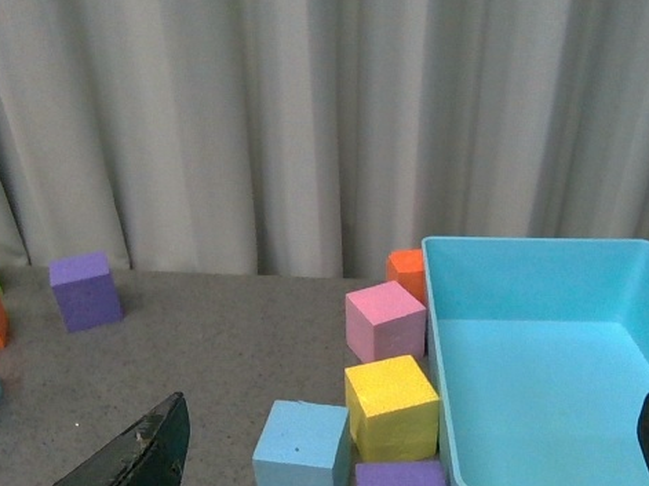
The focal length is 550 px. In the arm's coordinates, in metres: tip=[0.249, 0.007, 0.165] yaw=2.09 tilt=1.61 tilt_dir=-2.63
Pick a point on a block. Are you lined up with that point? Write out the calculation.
Block: at (303, 449)
Spot straight below the gripper: below the image
Offset right in the image ≈ -0.052 m
Offset up in the image ≈ 0.208 m
Image right, in the arm's axes = (cos(yaw), sin(yaw)) = (cos(2.09), sin(2.09)) = (-0.496, 0.868)
Image up, in the arm's axes = (-sin(yaw), cos(yaw)) = (-0.868, -0.496)
Move = offset right × image right + offset up × image up = -0.052 × (-0.496, 0.868) + 0.208 × (-0.868, -0.496) = (-0.155, -0.148) m
New position = tip + move = (0.249, 0.007) + (-0.155, -0.148) = (0.094, -0.141) m
Length of the move = √((-0.155)² + (-0.148)²) = 0.214 m
Lined up (within 0.02 m)? 0.214 ≥ 0.02, so no
